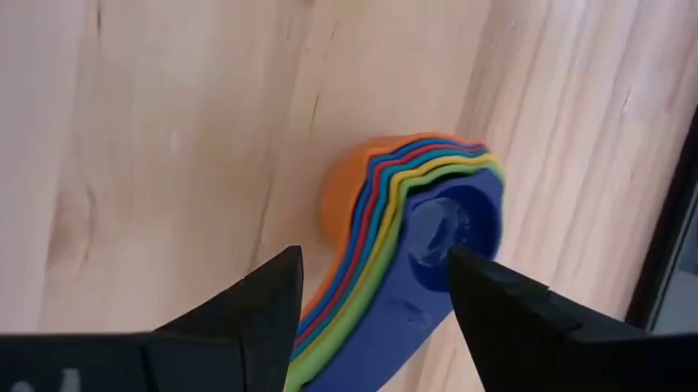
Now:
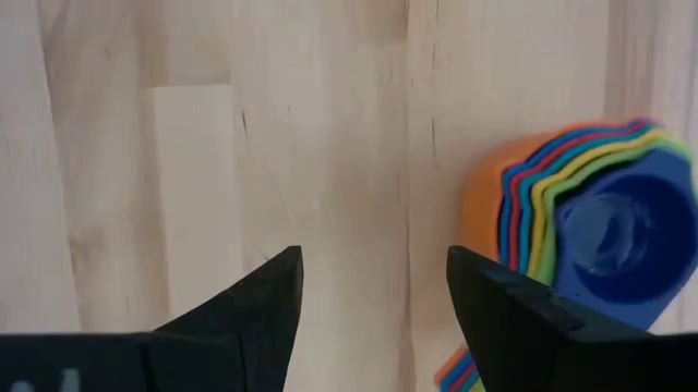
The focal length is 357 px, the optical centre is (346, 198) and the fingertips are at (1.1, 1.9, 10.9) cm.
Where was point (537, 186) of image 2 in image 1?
[396, 176]
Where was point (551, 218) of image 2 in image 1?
[401, 208]
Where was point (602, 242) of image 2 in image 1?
[433, 239]
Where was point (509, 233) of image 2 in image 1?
[363, 215]
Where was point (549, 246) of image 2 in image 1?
[393, 233]
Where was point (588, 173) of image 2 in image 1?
[437, 175]
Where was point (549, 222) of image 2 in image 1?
[398, 211]
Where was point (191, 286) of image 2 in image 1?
out of view
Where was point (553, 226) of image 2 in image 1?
[401, 215]
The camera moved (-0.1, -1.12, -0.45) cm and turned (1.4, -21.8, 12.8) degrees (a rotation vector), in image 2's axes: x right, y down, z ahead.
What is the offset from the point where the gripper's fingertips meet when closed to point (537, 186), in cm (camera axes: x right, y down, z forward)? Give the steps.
Match in image 1: (396, 176)
Lens distortion: small
With the camera's turn undone = (396, 176) rotated by (-1.4, 21.8, -12.8) degrees = (542, 154)
Parallax in y = 154 - 186 = -32 px
Pixels from centre = 154 - 198 = -44 px
Depth = (focal length * move down - pixels from centre * move ahead) / parallax = (357 * (-1.12) - (-44) * (-0.45)) / (-32) = (-399.84 - 19.8) / (-32) = -419.64 / (-32) = 13.1 cm
Right of the camera = (x - centre x) * depth / focal length = (537 - 346) * 13.1 / 357 = 7.0 cm
Down from the camera = (y - centre y) * depth / focal length = (186 - 198) * 13.1 / 357 = -0.4 cm
Offset = (right, down, depth) - fingertips = (7.0, -0.4, 13.1) - (1.1, 1.9, 10.9) = (5.9, -2.3, 2.2) cm
If I closed now, would that point be between the fingertips? no
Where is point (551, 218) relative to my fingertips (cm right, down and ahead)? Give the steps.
Match in image 1: (401, 208)
Lens distortion: small
With the camera's turn undone = (401, 208) rotated by (-1.4, 21.8, -12.8) degrees = (558, 188)
Parallax in y = 188 - 218 = -30 px
Pixels from centre = 188 - 198 = -10 px
Depth = (focal length * move down - pixels from centre * move ahead) / parallax = (357 * (-1.12) - (-10) * (-0.45)) / (-30) = (-399.84 - 4.5) / (-30) = -404.34 / (-30) = 13.5 cm
Right of the camera = (x - centre x) * depth / focal length = (551 - 346) * 13.5 / 357 = 7.8 cm
Down from the camera = (y - centre y) * depth / focal length = (218 - 198) * 13.5 / 357 = 0.8 cm
Offset = (right, down, depth) - fingertips = (7.8, 0.8, 13.5) - (1.1, 1.9, 10.9) = (6.7, -1.1, 2.6) cm
If I closed now, would that point be between the fingertips? no
